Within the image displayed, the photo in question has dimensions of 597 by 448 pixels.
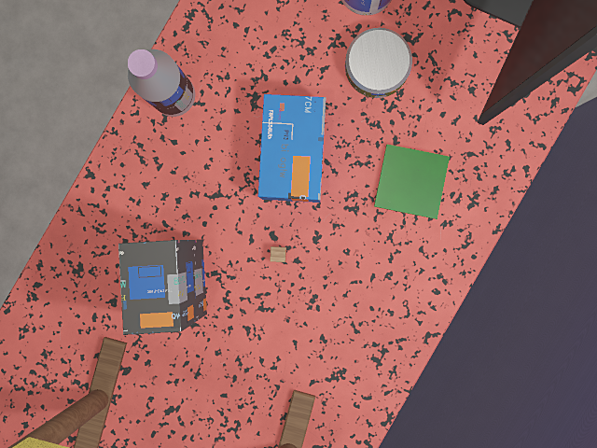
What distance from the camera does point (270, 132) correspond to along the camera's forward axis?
825mm

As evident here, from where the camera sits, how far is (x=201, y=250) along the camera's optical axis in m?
0.877

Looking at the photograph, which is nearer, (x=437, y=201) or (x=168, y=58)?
(x=168, y=58)

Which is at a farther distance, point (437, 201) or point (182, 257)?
point (437, 201)

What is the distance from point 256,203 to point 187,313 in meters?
0.197

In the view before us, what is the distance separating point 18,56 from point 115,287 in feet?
4.088

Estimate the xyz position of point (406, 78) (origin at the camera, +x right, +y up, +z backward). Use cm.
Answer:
(13.7, 18.5, -85.3)

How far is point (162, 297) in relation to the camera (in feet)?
2.364

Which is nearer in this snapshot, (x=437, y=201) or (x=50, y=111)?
(x=437, y=201)

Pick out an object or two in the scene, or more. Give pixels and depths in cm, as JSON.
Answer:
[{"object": "bottle", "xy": [160, 82], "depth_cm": 76.2}, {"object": "block", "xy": [278, 254], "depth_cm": 86.5}, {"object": "box", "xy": [161, 286], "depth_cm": 72.1}]

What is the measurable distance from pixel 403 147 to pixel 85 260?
17.60 inches

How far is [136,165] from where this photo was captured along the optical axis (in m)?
0.894

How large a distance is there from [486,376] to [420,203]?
21.43 inches

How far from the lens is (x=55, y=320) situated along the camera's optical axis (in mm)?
892

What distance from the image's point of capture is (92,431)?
875 millimetres

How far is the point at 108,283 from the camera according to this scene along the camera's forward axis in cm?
89.1

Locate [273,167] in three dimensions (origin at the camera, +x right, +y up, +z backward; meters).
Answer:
(-0.030, 0.069, -0.824)

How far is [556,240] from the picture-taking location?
1316 mm
